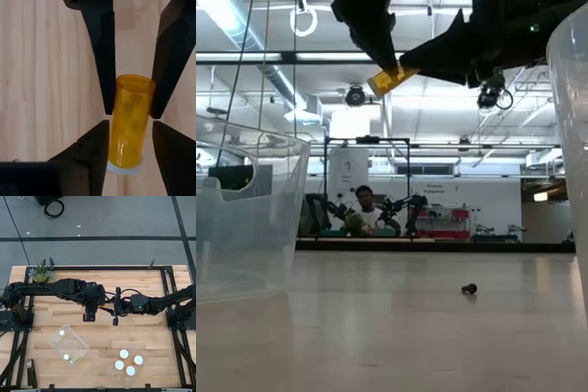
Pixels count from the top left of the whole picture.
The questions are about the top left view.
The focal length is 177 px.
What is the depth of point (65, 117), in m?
0.341
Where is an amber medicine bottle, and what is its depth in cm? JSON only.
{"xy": [132, 109], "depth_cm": 9.7}
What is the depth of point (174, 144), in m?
0.074
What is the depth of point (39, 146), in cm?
34.4
